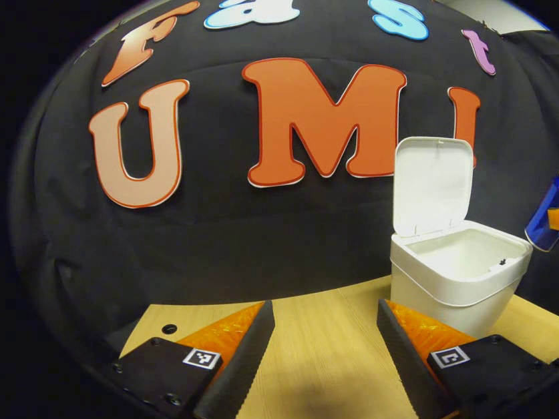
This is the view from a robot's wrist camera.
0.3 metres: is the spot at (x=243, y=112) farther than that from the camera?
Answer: yes
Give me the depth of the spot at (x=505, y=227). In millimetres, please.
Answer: 535 millimetres
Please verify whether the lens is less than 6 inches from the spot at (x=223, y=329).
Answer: yes
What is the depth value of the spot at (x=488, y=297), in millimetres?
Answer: 148 millimetres
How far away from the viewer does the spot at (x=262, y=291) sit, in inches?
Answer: 21.6 inches
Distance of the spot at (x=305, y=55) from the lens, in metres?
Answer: 0.333 metres
